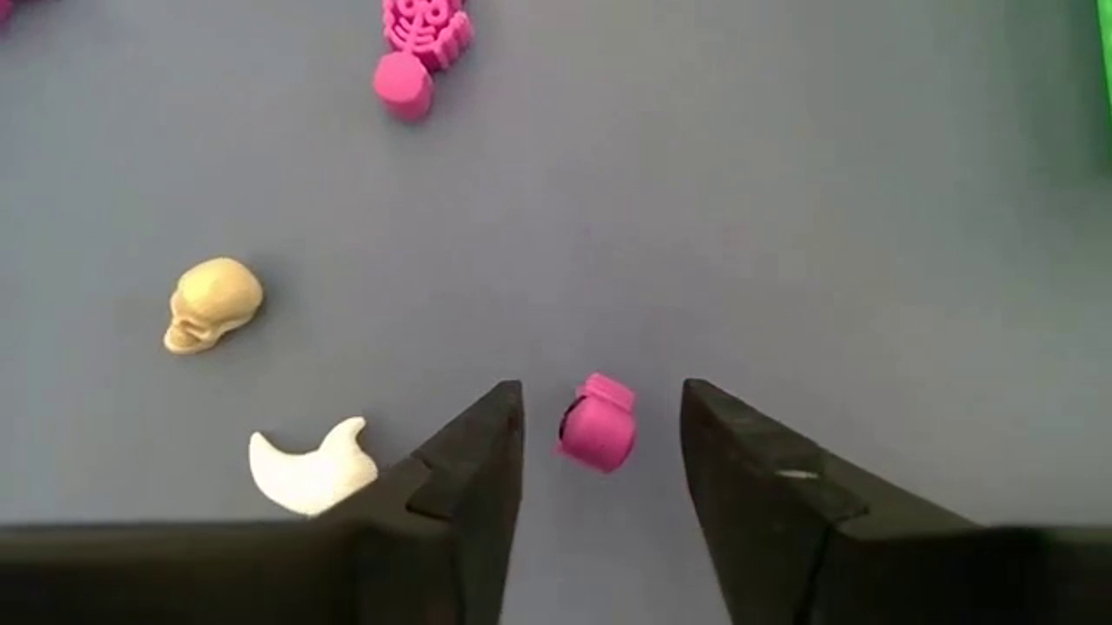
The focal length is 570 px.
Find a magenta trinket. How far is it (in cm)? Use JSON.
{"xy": [595, 422], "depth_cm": 9.6}
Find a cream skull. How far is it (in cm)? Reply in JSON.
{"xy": [214, 301], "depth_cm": 12.0}
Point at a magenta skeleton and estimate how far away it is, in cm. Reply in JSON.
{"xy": [421, 33], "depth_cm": 12.1}
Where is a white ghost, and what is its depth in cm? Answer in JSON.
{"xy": [315, 467], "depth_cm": 12.4}
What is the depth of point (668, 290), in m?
0.129
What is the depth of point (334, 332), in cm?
13.1
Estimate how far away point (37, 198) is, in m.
0.133
